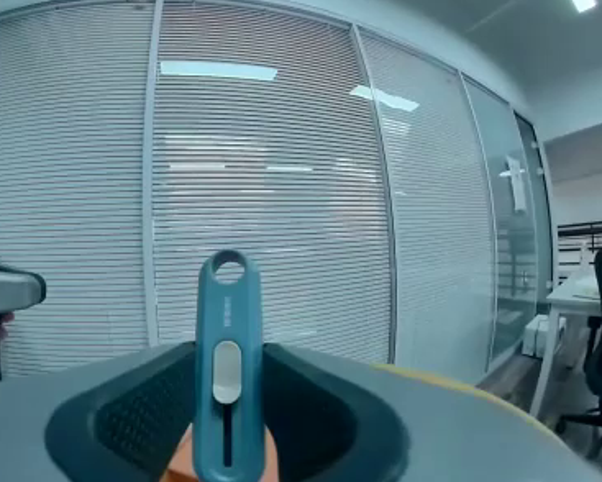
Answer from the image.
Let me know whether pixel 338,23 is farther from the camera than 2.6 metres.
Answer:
no
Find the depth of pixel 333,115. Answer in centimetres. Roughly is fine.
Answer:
113 centimetres
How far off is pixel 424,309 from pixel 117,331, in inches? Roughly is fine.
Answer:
58 inches
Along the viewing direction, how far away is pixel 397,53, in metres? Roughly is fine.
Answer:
1.39 metres
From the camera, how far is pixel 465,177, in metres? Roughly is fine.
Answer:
1.57 metres
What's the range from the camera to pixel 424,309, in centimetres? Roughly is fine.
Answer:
133 centimetres
